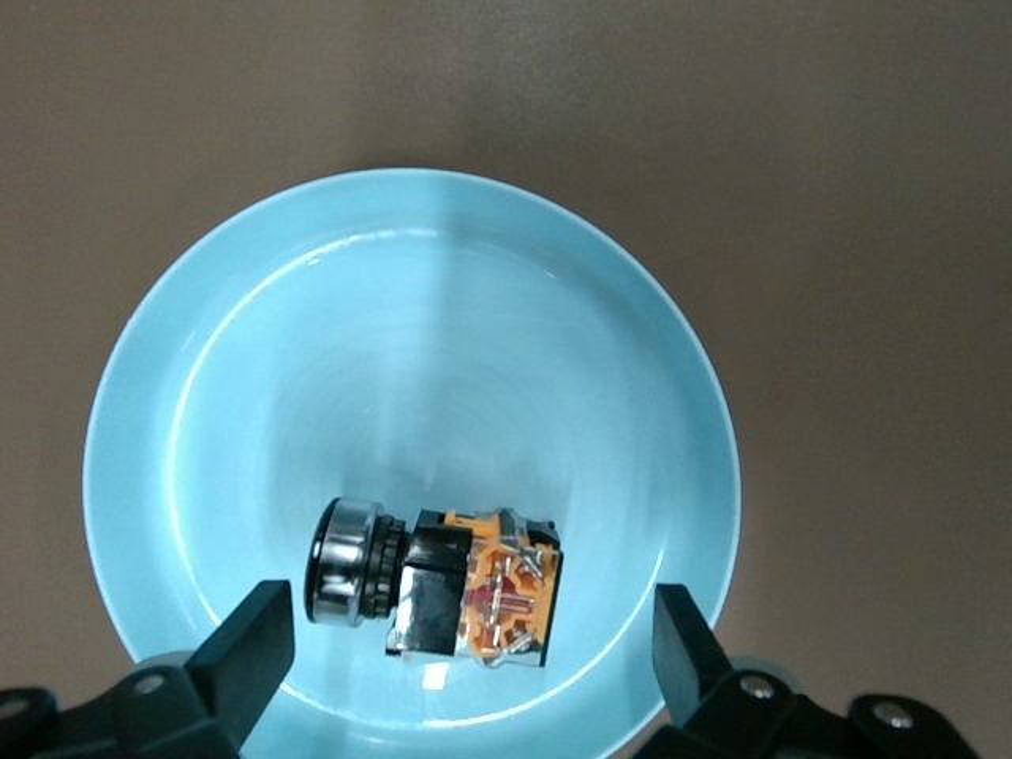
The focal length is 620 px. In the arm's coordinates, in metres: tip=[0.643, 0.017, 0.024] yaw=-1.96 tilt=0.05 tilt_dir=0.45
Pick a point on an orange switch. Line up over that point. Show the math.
Orange switch: at (451, 587)
Going straight down, the gripper lands at: (472, 618)
Error right in the picture ≈ -0.004 m
Error up in the picture ≈ 0.010 m
Picture right, in the arm's axes = (cos(yaw), sin(yaw)) = (cos(-1.96), sin(-1.96)) = (-0.379, -0.925)
Picture up, in the arm's axes = (-sin(yaw), cos(yaw)) = (0.925, -0.379)
Move = error right × picture right + error up × picture up = -0.004 × (-0.379, -0.925) + 0.010 × (0.925, -0.379) = (0.011, 0.000) m
Goal = tip + move = (0.643, 0.017) + (0.011, 0.000) = (0.654, 0.017) m
Distance to move = √(0.011² + 0.000²) = 0.011 m
Lined up before the move (within 0.02 m)? 0.011 < 0.02, so yes
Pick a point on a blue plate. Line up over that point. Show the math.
Blue plate: at (237, 396)
Going straight down, the gripper lands at: (472, 618)
Error right in the picture ≈ -0.072 m
Error up in the picture ≈ 0.059 m
Picture right, in the arm's axes = (cos(yaw), sin(yaw)) = (cos(-1.96), sin(-1.96)) = (-0.379, -0.925)
Picture up, in the arm's axes = (-sin(yaw), cos(yaw)) = (0.925, -0.379)
Move = error right × picture right + error up × picture up = -0.072 × (-0.379, -0.925) + 0.059 × (0.925, -0.379) = (0.082, 0.044) m
Goal = tip + move = (0.643, 0.017) + (0.082, 0.044) = (0.725, 0.061) m
Distance to move = √(0.082² + 0.044²) = 0.093 m
Lined up before the move (within 0.02 m)? 0.093 ≥ 0.02, so no
